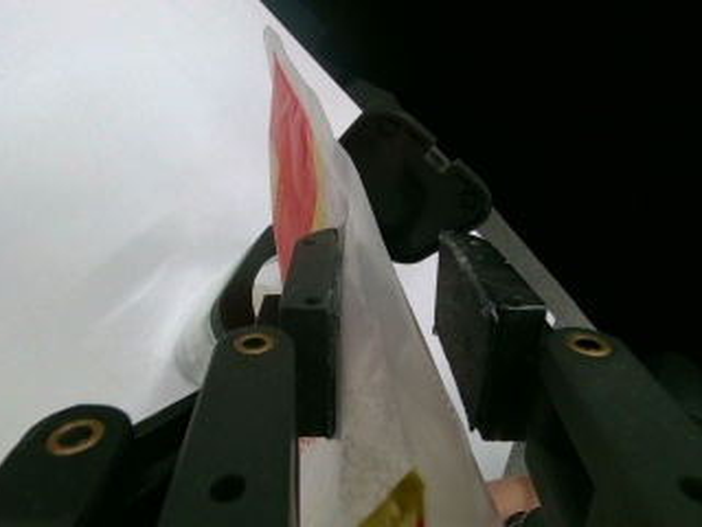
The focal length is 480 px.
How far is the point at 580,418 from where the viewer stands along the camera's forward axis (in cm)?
6.3

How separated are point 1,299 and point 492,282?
9.69 inches

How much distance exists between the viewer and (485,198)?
0.206 m

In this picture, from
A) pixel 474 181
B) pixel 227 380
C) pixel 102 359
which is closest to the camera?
pixel 227 380

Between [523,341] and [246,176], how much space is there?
289mm

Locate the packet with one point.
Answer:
(376, 363)

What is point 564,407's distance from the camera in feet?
0.221

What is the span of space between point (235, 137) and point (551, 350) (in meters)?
0.314

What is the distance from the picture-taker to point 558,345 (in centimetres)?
7.5

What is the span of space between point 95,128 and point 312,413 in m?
0.283

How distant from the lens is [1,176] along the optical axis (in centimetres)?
25.2

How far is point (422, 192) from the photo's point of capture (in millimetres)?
215

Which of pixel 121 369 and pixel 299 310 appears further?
pixel 121 369

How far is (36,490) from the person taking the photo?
0.049 meters

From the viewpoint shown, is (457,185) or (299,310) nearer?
(299,310)

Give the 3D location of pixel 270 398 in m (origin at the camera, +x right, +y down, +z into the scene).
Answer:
(-0.010, 0.018, 0.062)

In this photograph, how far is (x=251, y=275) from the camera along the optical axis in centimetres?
22.0

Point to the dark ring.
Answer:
(235, 290)

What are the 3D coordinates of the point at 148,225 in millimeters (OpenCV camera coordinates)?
(-123, -23, 287)
